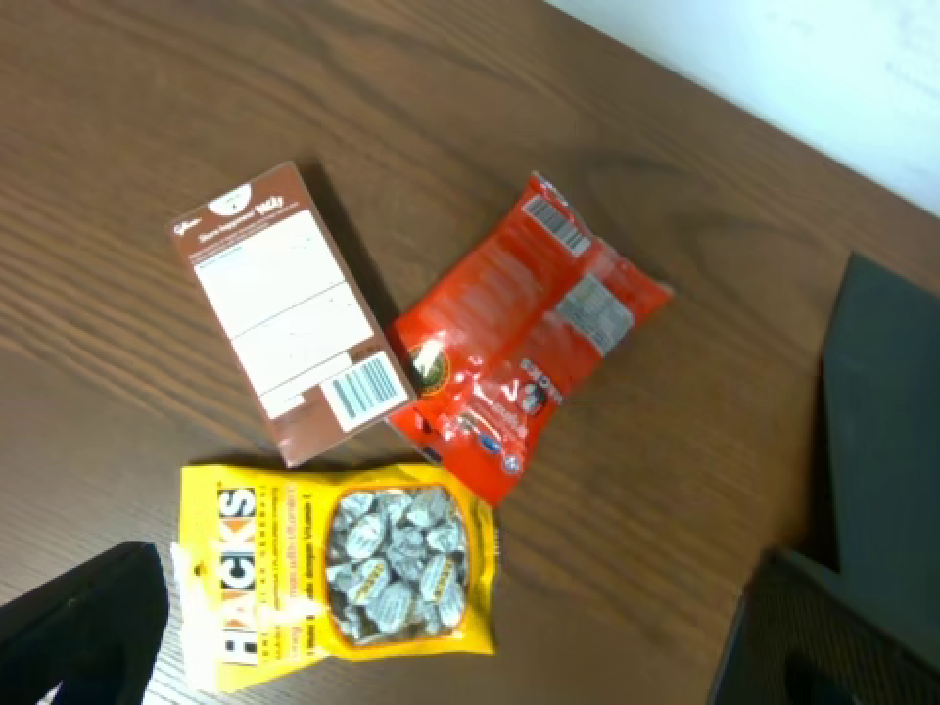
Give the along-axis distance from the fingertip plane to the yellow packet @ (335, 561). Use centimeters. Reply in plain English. The along-axis distance from the fingertips to the yellow packet @ (335, 561) works out to 18.1 centimetres.
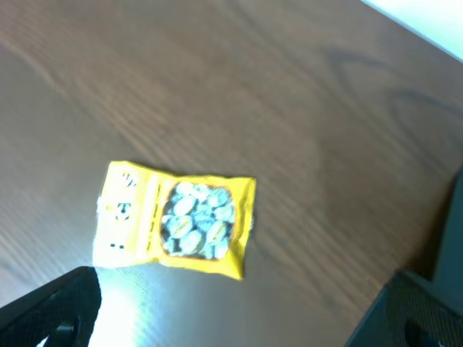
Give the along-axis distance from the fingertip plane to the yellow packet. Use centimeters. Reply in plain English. The along-axis distance from the fingertips to the yellow packet works out to 20.4 centimetres.
